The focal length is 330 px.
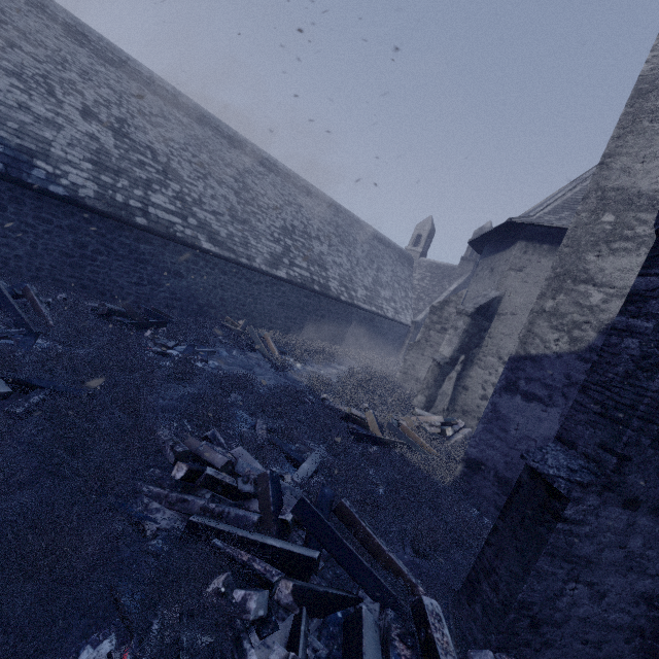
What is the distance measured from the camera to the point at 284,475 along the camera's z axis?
4809 mm

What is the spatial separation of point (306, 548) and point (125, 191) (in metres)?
11.3

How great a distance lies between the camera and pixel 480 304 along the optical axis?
10.7m

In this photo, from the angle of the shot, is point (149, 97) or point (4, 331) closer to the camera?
point (4, 331)

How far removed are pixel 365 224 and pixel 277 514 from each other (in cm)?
2471

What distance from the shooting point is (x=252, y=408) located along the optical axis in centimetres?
666

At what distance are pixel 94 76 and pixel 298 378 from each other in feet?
42.3

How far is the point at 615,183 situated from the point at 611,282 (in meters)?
1.90

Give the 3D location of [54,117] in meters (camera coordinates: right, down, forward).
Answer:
(-7.97, -6.12, 9.53)

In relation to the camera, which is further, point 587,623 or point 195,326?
point 195,326

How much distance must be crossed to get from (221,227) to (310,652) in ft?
42.0

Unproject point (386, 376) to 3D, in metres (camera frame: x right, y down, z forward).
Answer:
(2.55, 2.09, 14.70)

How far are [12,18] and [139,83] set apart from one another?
3903 millimetres

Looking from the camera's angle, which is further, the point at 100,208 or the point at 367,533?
the point at 100,208

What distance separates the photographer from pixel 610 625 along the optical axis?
322cm

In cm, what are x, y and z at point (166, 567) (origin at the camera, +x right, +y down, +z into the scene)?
(-149, 218, 301)

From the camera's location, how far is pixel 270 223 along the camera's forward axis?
1572cm

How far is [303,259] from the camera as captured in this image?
16.3 meters

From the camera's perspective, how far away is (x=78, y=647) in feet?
7.25

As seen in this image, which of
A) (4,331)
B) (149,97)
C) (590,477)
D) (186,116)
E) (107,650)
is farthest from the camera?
(186,116)

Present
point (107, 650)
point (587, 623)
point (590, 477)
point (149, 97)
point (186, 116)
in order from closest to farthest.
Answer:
point (107, 650)
point (590, 477)
point (587, 623)
point (149, 97)
point (186, 116)

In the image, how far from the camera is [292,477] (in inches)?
197

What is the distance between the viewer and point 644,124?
5996 mm
